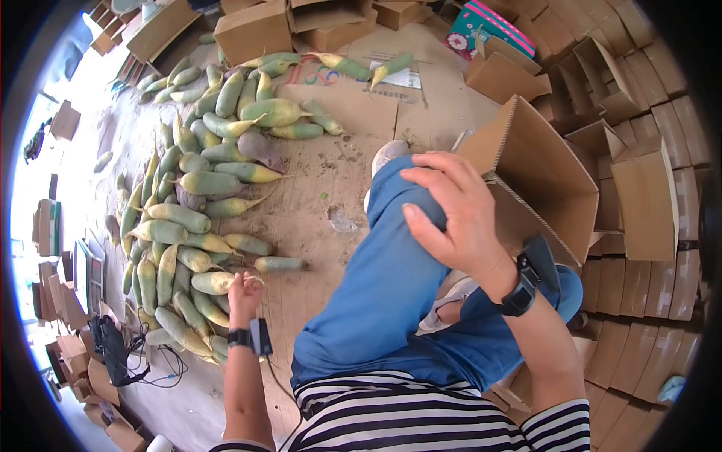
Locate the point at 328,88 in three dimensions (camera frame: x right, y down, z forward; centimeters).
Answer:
(-11.6, -46.2, 65.6)

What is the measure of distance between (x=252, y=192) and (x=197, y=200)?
183 millimetres

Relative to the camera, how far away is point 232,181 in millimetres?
559

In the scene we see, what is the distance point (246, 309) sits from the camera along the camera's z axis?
0.402 metres

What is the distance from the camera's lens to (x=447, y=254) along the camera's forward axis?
0.208 metres

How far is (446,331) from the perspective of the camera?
0.453 meters

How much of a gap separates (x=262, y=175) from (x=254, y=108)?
0.658ft

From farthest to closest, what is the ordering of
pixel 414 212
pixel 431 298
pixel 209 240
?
pixel 209 240
pixel 431 298
pixel 414 212

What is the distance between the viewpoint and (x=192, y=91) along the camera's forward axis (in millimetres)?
600

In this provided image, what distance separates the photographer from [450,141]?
0.737m

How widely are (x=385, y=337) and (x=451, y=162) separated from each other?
23.3 cm

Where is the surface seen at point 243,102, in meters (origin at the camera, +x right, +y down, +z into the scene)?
(-0.384, -0.404, 0.586)

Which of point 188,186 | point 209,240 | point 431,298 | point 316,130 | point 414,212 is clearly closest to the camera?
point 414,212

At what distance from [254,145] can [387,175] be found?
17.50 inches

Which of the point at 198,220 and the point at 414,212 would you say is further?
the point at 198,220

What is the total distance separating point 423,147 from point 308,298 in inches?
23.74

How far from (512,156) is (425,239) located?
46.9cm

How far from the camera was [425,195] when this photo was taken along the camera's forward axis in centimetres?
21.6

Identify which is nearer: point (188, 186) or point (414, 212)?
point (414, 212)

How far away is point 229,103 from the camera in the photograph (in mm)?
549

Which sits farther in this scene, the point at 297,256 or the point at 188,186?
the point at 297,256

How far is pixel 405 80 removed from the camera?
0.736 m

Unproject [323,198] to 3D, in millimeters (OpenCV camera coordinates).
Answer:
(-122, -91, 682)
